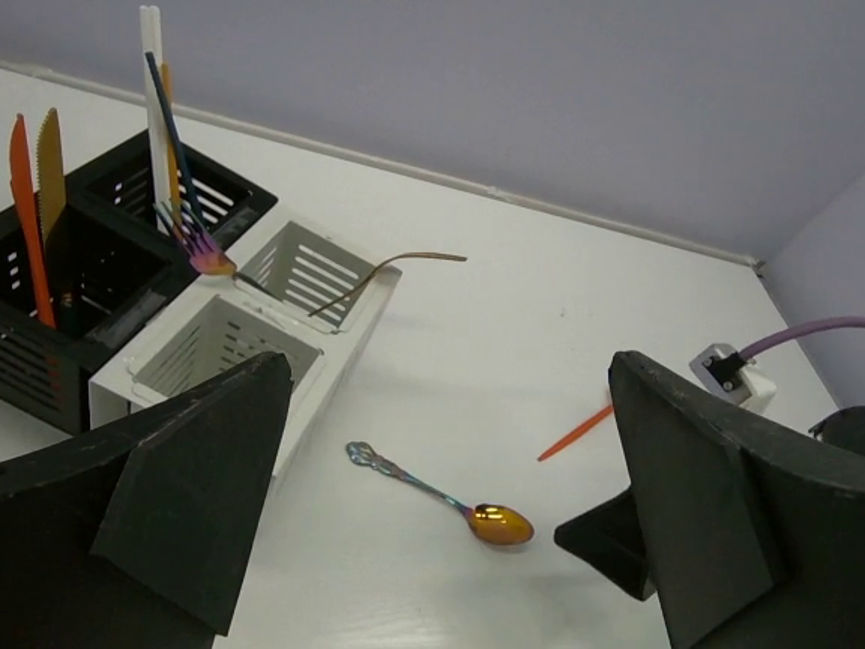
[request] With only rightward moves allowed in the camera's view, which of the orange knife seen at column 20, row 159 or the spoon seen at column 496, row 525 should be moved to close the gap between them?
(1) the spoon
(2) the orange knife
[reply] 2
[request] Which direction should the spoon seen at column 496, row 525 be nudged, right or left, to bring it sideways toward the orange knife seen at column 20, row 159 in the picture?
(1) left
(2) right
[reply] 1
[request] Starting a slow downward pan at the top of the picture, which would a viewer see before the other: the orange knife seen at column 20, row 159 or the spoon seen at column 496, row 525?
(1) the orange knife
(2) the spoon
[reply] 1
